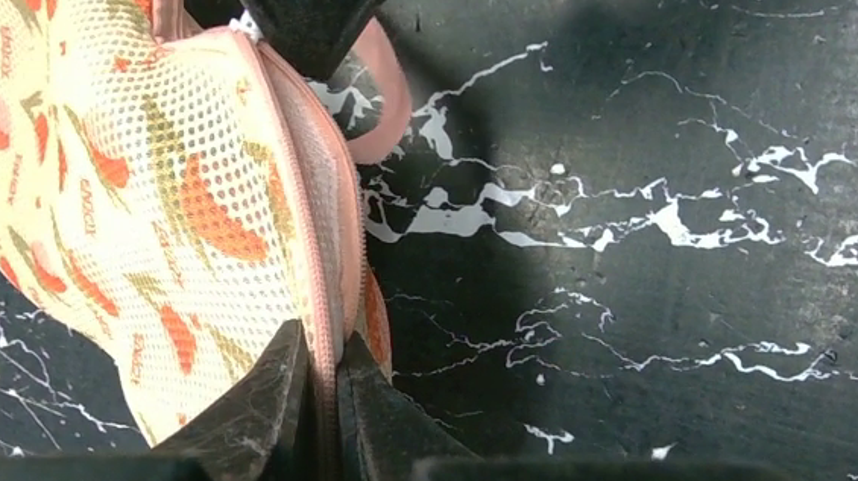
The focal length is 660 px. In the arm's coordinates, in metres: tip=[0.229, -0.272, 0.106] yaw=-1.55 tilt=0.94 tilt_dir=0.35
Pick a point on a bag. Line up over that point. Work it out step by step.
Bag: at (149, 152)
Going straight down, the gripper lands at: (439, 312)
Error right in the image ≈ -0.051 m
Error up in the image ≈ 0.047 m
Image right, in the arm's axes = (cos(yaw), sin(yaw)) = (cos(-1.55), sin(-1.55)) = (0.021, -1.000)
Image up, in the arm's axes = (-sin(yaw), cos(yaw)) = (1.000, 0.021)
Move = error right × image right + error up × image up = -0.051 × (0.021, -1.000) + 0.047 × (1.000, 0.021) = (0.046, 0.052) m
Goal = tip + move = (0.229, -0.272) + (0.046, 0.052) = (0.275, -0.220) m
Length of the move = √(0.046² + 0.052²) = 0.069 m
Lined up to begin with (within 0.02 m)? 0.069 ≥ 0.02, so no
